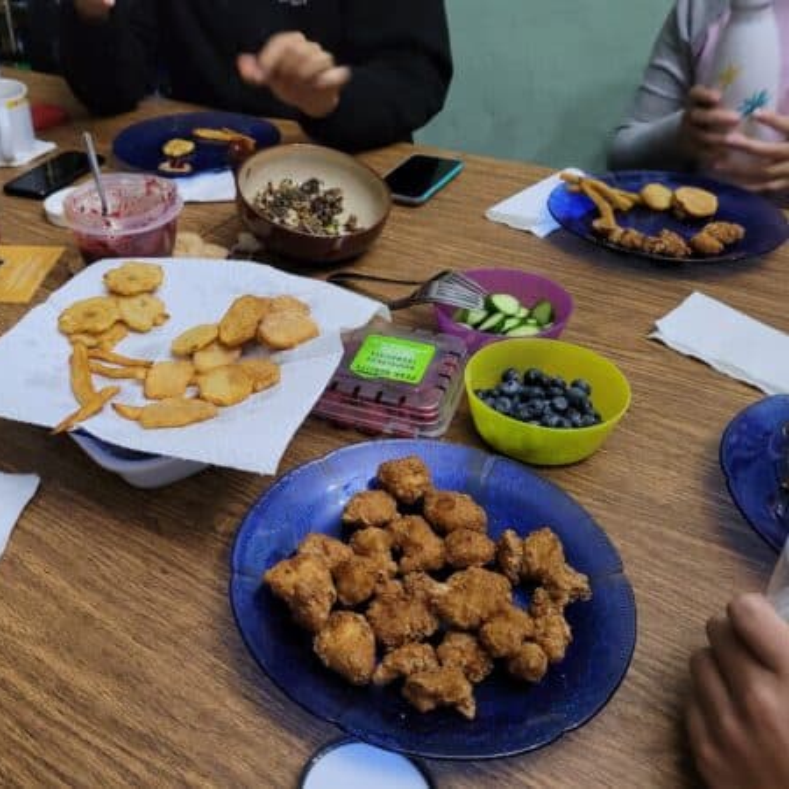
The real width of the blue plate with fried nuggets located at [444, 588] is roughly 245 mm.
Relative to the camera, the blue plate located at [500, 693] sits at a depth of 617 mm.
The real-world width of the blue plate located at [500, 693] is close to 246 mm.
